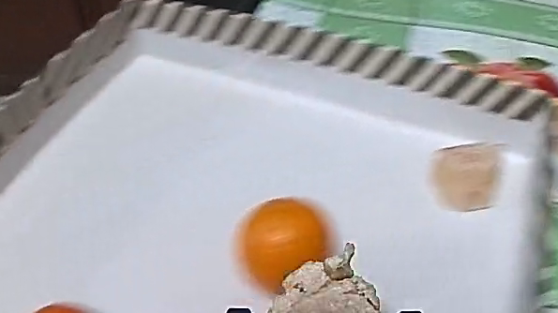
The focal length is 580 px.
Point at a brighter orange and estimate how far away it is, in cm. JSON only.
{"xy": [283, 233], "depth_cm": 19.2}
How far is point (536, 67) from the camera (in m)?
0.329
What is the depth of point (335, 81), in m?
0.279
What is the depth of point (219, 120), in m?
0.273
